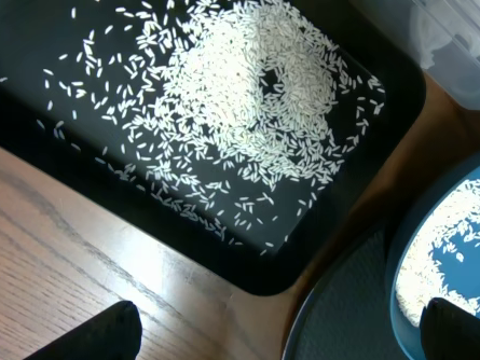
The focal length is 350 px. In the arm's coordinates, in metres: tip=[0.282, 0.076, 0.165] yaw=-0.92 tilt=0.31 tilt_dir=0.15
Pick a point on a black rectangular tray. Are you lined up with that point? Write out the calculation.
Black rectangular tray: at (18, 41)
Spot straight below the gripper: (245, 195)
Error right in the image: about -0.149 m
Error up in the image: about 0.106 m
Image right, in the arm's axes = (cos(yaw), sin(yaw)) = (cos(-0.92), sin(-0.92)) = (0.606, -0.796)
Image up, in the arm's axes = (-sin(yaw), cos(yaw)) = (0.796, 0.606)
Move = error right * image right + error up * image up = -0.149 * (0.606, -0.796) + 0.106 * (0.796, 0.606) = (-0.006, 0.183) m
Goal = tip + move = (0.282, 0.076) + (-0.006, 0.183) = (0.276, 0.259) m
Length of the move = sqrt((-0.006)^2 + 0.183^2) = 0.183 m
Lined up (within 0.02 m)? 0.183 >= 0.02, so no
